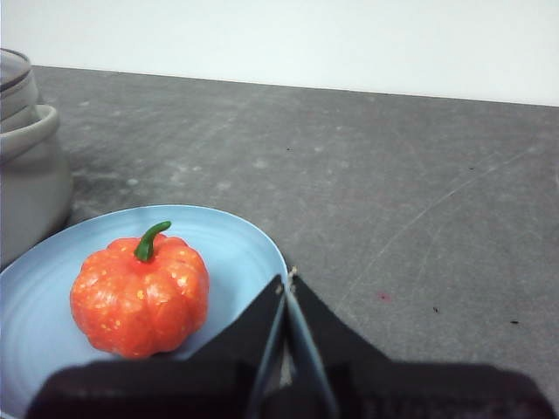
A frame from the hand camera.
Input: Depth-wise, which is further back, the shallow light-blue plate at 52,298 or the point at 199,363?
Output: I think the shallow light-blue plate at 52,298.
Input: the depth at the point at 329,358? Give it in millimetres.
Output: 79 mm, roughly.
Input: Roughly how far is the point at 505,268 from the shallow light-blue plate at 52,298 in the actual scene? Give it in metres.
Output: The distance is about 0.35 m.
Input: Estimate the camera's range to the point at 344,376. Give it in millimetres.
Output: About 61 mm.
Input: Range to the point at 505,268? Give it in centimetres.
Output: It's 32 cm away.
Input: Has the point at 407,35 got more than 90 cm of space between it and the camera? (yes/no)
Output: No
